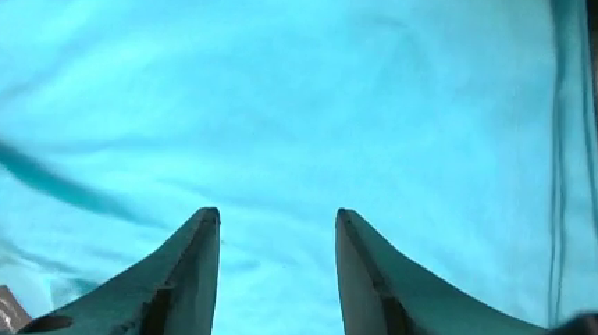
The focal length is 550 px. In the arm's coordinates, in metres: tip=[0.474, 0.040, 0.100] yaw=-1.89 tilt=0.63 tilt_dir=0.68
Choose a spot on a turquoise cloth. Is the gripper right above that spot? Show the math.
Turquoise cloth: at (383, 67)
Where the gripper would land: (399, 90)
Gap right in the image ≈ -0.008 m
Gap up in the image ≈ 0.008 m
Image right, in the arm's axes = (cos(yaw), sin(yaw)) = (cos(-1.89), sin(-1.89)) = (-0.314, -0.949)
Image up, in the arm's axes = (-sin(yaw), cos(yaw)) = (0.949, -0.314)
Move = gap right · image right + gap up · image up = -0.008 · (-0.314, -0.949) + 0.008 · (0.949, -0.314) = (0.010, 0.005) m
Goal = tip + move = (0.474, 0.040) + (0.010, 0.005) = (0.484, 0.045) m
Length of the move = √(0.010² + 0.005²) = 0.011 m
Lined up (within 0.02 m)? 0.011 < 0.02, so yes
